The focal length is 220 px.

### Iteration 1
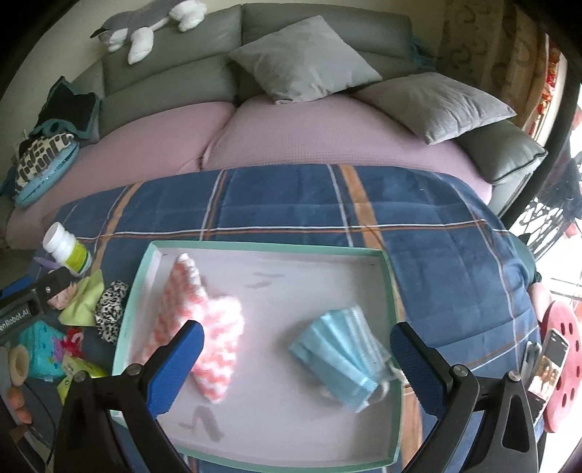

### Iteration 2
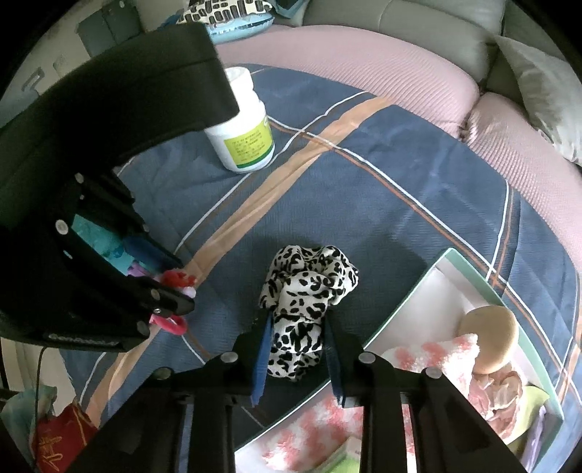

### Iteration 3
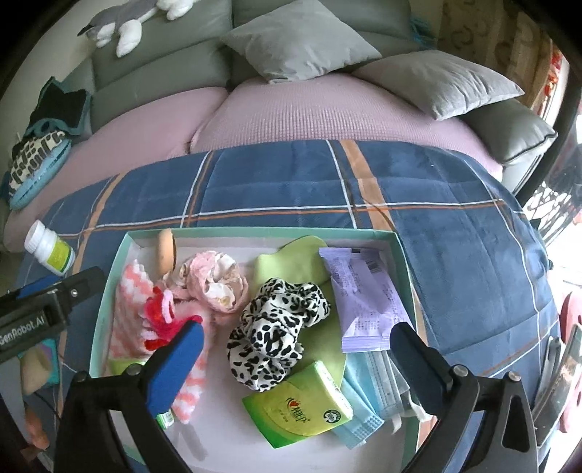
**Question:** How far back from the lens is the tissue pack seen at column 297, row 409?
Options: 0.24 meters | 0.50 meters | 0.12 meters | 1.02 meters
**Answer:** 0.12 meters

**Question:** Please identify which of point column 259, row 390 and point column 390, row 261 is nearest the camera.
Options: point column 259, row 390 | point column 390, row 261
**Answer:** point column 259, row 390

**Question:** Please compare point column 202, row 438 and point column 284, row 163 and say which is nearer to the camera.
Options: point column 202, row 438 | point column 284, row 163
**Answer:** point column 202, row 438

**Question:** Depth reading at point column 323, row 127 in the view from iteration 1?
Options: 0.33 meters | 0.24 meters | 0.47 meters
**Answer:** 0.47 meters

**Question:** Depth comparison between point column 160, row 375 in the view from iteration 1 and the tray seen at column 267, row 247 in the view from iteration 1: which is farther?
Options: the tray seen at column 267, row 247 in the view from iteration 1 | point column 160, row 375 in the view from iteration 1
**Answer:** the tray seen at column 267, row 247 in the view from iteration 1

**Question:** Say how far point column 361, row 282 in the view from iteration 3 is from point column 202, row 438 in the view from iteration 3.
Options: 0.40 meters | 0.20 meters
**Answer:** 0.20 meters

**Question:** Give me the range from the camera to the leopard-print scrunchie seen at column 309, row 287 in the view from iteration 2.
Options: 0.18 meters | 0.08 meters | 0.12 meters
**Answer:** 0.12 meters

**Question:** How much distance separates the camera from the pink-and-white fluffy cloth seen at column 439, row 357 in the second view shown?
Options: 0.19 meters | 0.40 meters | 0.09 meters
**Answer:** 0.09 meters

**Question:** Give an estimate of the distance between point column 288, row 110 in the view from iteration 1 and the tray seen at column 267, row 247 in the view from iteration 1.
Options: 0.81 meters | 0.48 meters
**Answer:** 0.48 meters

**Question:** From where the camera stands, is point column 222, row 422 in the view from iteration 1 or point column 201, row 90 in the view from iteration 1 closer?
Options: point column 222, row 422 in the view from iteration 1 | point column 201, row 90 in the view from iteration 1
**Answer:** point column 222, row 422 in the view from iteration 1

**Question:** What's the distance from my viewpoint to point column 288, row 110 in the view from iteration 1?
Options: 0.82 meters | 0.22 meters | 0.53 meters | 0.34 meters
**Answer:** 0.53 meters

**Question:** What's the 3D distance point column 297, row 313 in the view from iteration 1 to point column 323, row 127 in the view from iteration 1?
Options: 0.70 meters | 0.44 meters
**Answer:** 0.44 meters

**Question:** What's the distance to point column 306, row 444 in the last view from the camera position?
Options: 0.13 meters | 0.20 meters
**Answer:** 0.13 meters

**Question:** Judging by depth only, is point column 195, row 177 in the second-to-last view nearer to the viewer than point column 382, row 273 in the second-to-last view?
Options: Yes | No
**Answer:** No

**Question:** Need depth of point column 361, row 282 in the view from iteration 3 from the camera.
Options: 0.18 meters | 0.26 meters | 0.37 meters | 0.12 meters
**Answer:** 0.18 meters

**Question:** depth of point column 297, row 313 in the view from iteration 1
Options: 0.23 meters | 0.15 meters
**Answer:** 0.23 meters

